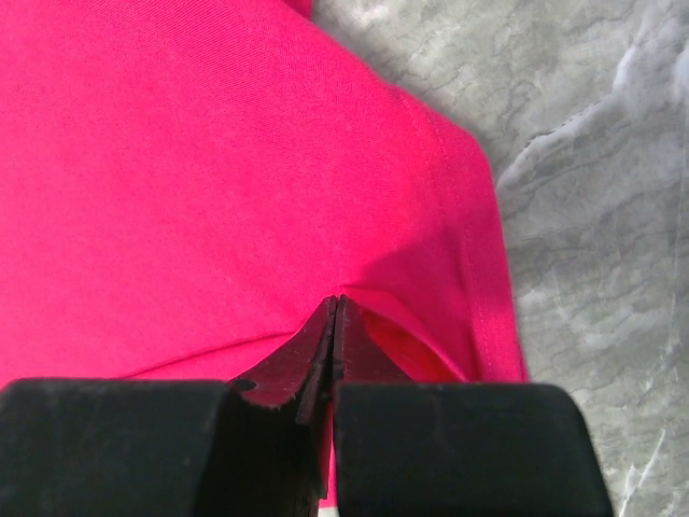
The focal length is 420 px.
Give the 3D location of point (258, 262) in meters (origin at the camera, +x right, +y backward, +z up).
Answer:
(-0.038, -0.170, -0.002)

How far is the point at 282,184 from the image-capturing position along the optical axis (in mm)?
155

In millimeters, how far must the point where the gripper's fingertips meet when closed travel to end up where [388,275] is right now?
23

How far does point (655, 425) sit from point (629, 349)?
0.125 feet

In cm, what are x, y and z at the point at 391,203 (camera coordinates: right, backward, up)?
(1.3, -14.5, 1.8)

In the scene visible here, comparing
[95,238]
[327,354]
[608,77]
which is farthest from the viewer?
[95,238]

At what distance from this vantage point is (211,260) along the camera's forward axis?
0.572 ft

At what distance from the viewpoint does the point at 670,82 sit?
119 millimetres

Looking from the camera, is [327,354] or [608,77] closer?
[327,354]

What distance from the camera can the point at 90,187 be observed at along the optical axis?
0.172m

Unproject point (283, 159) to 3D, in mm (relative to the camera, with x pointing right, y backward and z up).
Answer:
(-25, -150, 34)

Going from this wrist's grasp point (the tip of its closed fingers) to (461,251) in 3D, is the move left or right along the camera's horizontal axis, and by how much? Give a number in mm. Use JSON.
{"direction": "right", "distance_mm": 43}

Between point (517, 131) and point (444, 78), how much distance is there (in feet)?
0.094

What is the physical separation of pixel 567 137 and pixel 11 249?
0.237m

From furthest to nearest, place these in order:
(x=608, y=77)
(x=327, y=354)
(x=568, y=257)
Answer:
(x=568, y=257)
(x=608, y=77)
(x=327, y=354)

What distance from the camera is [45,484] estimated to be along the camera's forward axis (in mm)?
29

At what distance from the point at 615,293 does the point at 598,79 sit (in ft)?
0.236

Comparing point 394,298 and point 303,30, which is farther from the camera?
point 394,298

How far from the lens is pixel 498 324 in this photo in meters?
0.155

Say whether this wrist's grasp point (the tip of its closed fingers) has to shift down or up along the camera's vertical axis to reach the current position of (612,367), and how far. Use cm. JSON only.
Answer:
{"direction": "down", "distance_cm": 2.4}

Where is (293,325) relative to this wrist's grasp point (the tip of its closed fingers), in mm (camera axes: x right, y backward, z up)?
(-20, -30, -11)

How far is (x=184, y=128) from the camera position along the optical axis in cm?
15.4

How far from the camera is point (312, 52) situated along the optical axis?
0.125 meters

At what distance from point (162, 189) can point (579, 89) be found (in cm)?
15.0

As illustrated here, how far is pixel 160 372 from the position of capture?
0.205m

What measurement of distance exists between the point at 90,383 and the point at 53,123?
17.2cm

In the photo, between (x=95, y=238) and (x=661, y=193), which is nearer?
(x=661, y=193)
